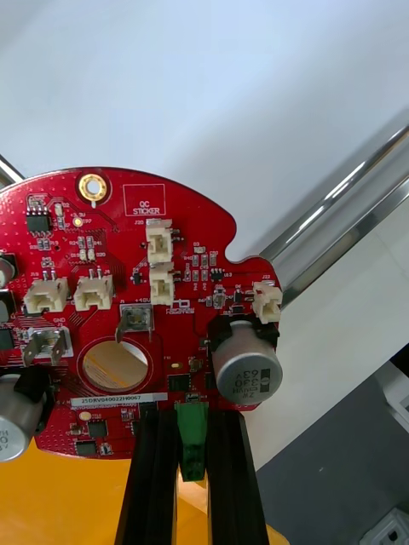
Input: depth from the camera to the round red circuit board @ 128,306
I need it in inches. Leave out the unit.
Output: 3.9
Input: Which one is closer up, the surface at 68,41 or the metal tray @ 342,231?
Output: surface at 68,41
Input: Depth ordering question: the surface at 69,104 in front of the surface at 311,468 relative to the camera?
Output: yes
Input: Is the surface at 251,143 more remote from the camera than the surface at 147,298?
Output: yes
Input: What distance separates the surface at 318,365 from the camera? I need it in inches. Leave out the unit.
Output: 10.8
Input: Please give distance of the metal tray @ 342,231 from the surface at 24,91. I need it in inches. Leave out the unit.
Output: 7.9
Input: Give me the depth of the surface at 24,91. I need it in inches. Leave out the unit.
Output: 7.1
